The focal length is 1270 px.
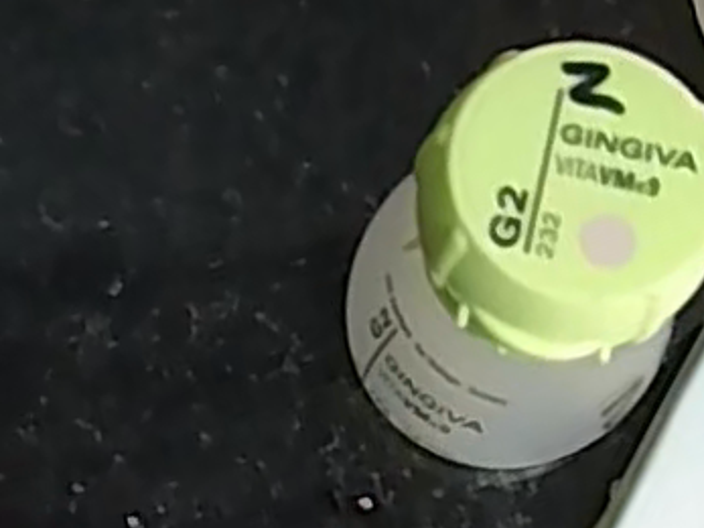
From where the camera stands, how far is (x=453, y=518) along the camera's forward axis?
0.439 feet

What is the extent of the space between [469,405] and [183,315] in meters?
0.036

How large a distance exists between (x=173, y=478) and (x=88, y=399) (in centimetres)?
1.3

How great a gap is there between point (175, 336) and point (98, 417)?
0.012 metres

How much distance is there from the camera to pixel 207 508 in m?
0.133

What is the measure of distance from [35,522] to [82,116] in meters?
0.046

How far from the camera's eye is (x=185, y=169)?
0.145 meters

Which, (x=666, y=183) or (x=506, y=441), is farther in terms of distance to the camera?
(x=506, y=441)

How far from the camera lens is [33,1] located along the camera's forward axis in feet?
0.496

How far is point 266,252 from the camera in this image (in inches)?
5.60

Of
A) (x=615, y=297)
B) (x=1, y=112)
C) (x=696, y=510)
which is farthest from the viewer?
(x=1, y=112)

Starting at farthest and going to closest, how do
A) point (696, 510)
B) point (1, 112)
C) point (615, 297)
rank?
point (1, 112) → point (696, 510) → point (615, 297)

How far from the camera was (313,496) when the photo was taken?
13.4 cm

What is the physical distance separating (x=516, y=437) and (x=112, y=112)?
59 millimetres

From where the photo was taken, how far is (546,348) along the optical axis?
0.102 m

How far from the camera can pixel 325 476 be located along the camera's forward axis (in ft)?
0.440

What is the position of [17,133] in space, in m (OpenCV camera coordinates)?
(-0.038, -0.015, 0.146)

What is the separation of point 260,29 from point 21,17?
1.10 inches

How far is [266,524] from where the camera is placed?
13.3 cm

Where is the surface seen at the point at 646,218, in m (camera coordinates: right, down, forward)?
(0.023, -0.004, 0.100)

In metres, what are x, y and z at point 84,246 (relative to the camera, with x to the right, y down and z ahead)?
(-0.030, -0.002, 0.141)

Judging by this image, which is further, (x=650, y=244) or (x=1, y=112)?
(x=1, y=112)

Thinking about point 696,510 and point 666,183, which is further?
point 696,510
